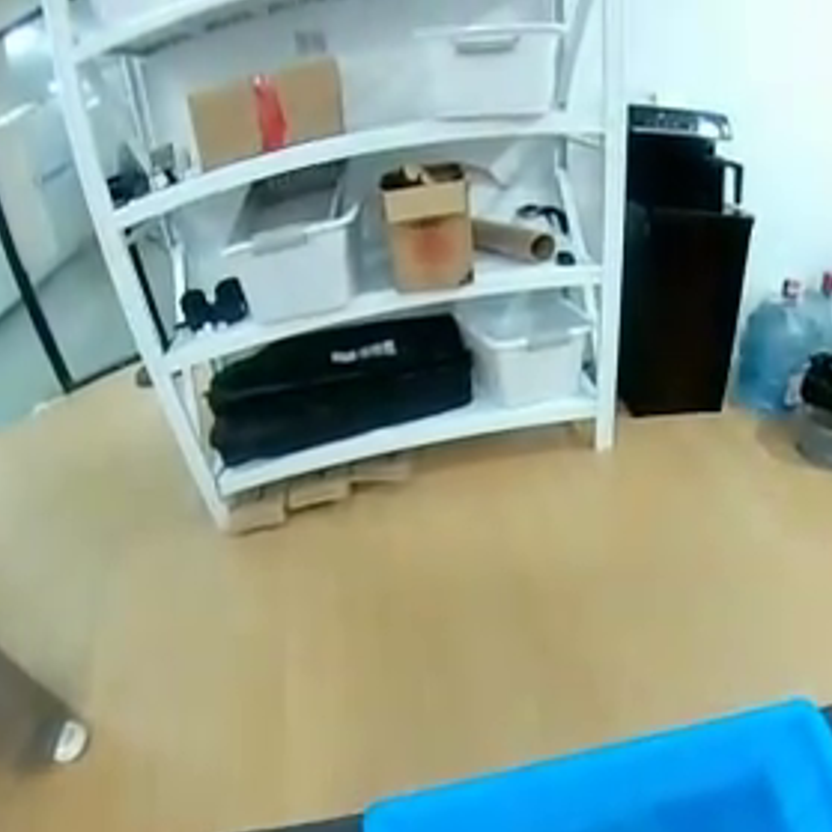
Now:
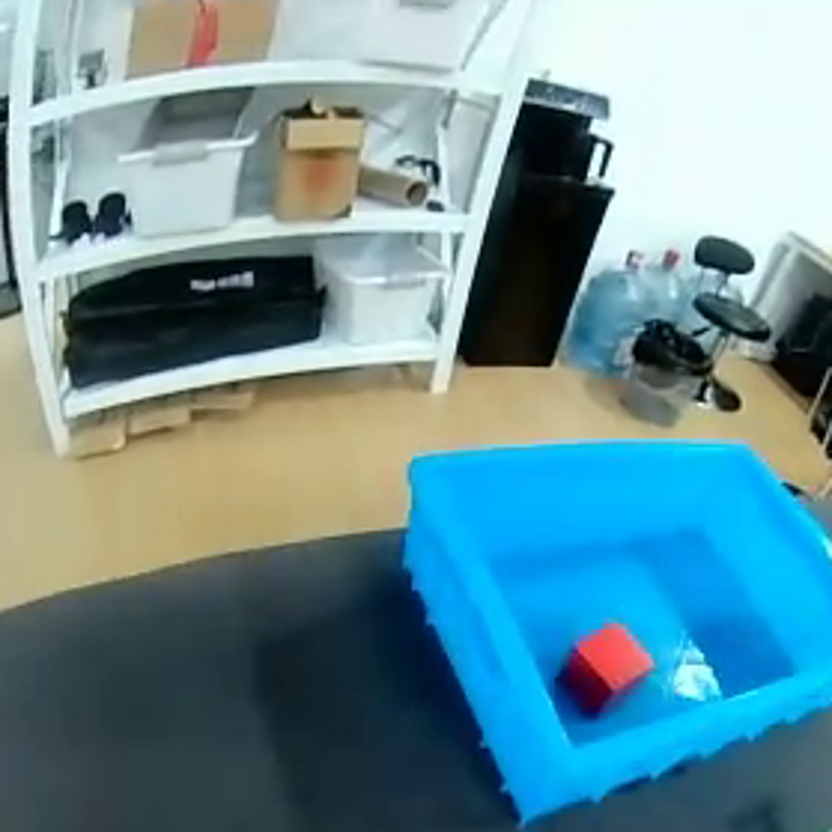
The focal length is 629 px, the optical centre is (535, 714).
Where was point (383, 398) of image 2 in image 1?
[547, 459]
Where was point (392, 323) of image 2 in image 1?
[545, 382]
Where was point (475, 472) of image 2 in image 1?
[445, 812]
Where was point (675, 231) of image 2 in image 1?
[829, 251]
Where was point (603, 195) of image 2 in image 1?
[744, 223]
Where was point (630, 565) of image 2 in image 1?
out of view
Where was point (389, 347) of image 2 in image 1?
[546, 406]
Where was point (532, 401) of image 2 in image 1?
[701, 452]
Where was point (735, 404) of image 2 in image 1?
out of view
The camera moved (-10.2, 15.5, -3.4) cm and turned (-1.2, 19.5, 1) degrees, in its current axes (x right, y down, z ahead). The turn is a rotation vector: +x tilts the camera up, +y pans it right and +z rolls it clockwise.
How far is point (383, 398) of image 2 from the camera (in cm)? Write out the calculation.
In image 1: (547, 459)
Lens distortion: too large to triangulate
Depth by eye ≈ 157.1 cm
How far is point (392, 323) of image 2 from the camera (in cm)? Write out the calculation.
In image 1: (545, 382)
Lens distortion: too large to triangulate
Depth by eye ≈ 141.8 cm
